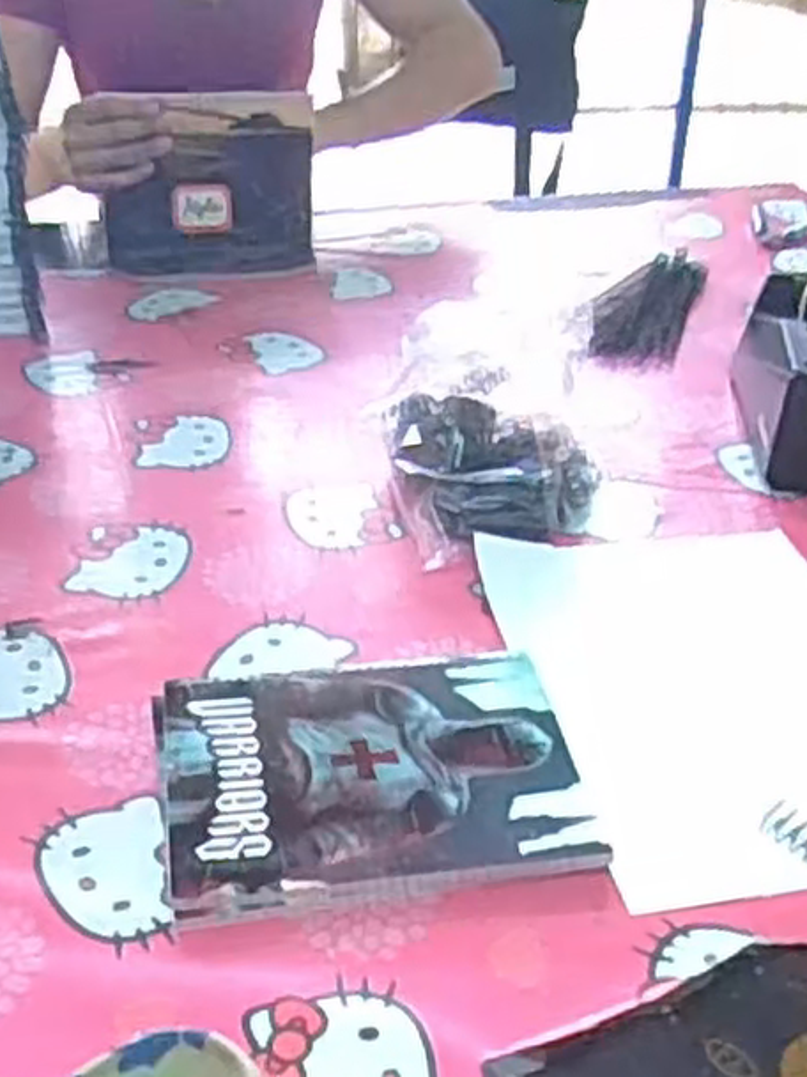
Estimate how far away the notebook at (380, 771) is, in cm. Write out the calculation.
Edges: (158, 801), (576, 765)
Physical size ≈ 20.4 cm
Size in pixels = √((576 − 158)² + (801 − 765)²) = 420 px
Focal length ≈ 1200 px
Distance = focal length × physical size ÷ size in pixels = 1200 × 20.4 ÷ 420 = 58.3 cm
